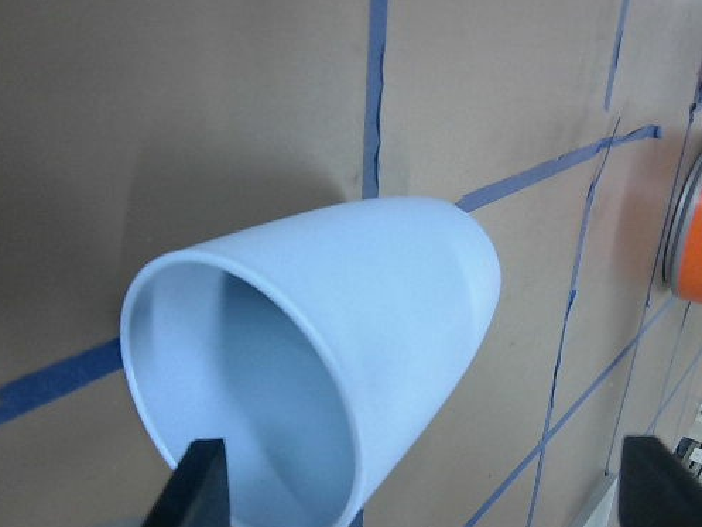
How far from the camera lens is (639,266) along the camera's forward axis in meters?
0.611

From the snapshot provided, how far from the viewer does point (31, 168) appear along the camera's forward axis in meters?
0.151

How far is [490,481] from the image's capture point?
1.499ft

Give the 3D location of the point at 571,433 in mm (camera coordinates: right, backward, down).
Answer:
(200, -590, 154)

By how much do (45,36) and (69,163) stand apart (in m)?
0.028

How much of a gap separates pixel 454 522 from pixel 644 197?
318 mm

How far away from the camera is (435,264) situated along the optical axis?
179mm

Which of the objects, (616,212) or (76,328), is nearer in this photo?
(76,328)

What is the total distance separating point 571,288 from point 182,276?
36.1 cm

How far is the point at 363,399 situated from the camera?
0.474 ft

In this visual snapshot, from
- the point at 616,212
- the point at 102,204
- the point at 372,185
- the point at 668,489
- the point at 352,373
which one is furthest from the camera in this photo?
the point at 616,212

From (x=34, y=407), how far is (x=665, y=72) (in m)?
0.496

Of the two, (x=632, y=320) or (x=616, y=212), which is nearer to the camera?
(x=616, y=212)

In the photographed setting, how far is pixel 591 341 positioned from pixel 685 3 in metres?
0.273

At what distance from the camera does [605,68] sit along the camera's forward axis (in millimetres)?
403

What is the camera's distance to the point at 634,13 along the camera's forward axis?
41.5cm

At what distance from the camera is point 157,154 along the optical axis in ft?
0.575

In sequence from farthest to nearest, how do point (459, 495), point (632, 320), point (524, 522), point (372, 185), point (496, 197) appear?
point (632, 320) → point (524, 522) → point (459, 495) → point (496, 197) → point (372, 185)

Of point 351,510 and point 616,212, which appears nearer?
point 351,510

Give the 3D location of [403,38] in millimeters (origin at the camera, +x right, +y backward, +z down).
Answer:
(19, -241, -81)

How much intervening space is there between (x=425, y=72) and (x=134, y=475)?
177mm

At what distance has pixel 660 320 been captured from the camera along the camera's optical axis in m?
0.763

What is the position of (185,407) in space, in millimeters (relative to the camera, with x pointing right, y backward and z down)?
(-47, -188, 41)
